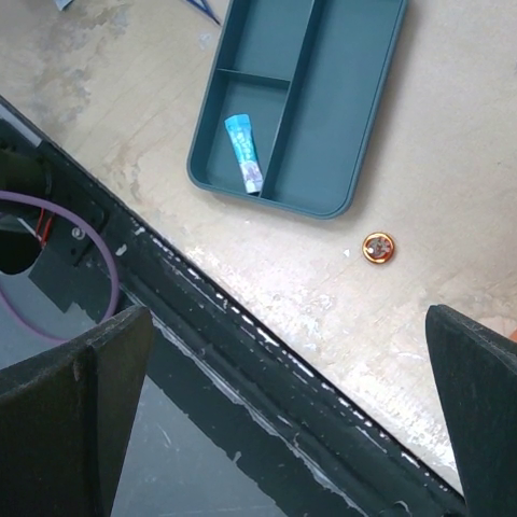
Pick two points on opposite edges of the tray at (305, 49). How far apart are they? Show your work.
Actual span ≈ 15.1 cm
Edge pixels: (214, 69), (375, 113)
Span in pixels = √((375 - 214)² + (113 - 69)²) = 167 px
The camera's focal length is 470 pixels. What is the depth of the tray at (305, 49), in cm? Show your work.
Depth = focal length × actual span / span in pixels = 470 × 15.1 / 167 = 42.5 cm
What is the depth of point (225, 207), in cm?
44.1
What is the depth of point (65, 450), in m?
0.09
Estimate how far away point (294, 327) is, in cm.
41.5
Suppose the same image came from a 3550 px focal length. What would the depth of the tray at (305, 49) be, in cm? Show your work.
Depth = focal length × actual span / span in pixels = 3550 × 15.1 / 167 = 321.0 cm
